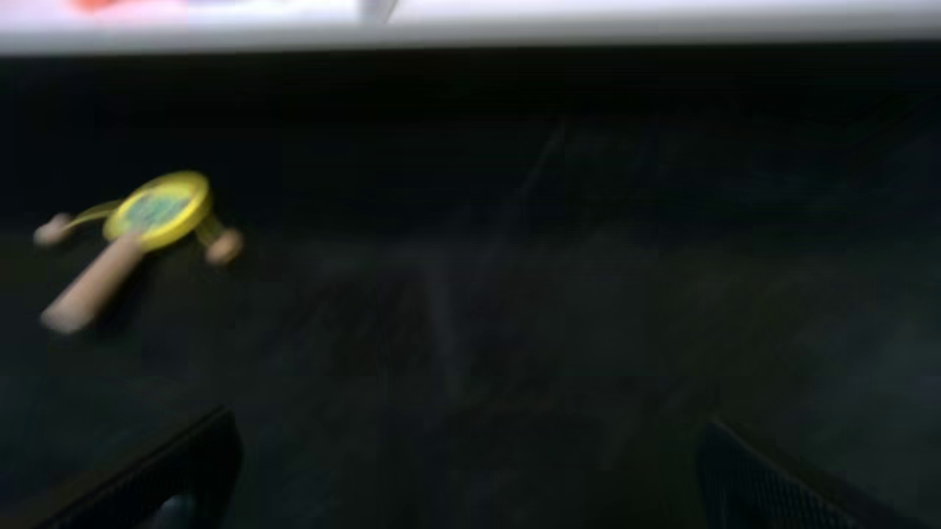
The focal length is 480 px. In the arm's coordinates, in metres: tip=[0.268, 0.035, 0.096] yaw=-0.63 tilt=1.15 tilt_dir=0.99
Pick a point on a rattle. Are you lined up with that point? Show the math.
Rattle: at (165, 212)
Spot straight below the gripper: (497, 508)
Offset right in the picture ≈ -0.187 m
Offset up in the picture ≈ 0.152 m
Picture right, in the arm's axes = (cos(yaw), sin(yaw)) = (cos(-0.63), sin(-0.63)) = (0.808, -0.589)
Picture up, in the arm's axes = (-sin(yaw), cos(yaw)) = (0.589, 0.808)
Move = offset right · picture right + offset up · picture up = -0.187 · (0.808, -0.589) + 0.152 · (0.589, 0.808) = (-0.062, 0.233) m
New position = tip + move = (0.268, 0.035) + (-0.062, 0.233) = (0.206, 0.268) m
Distance to move = √((-0.062)² + 0.233²) = 0.241 m
Lined up (within 0.02 m)? 0.241 ≥ 0.02, so no
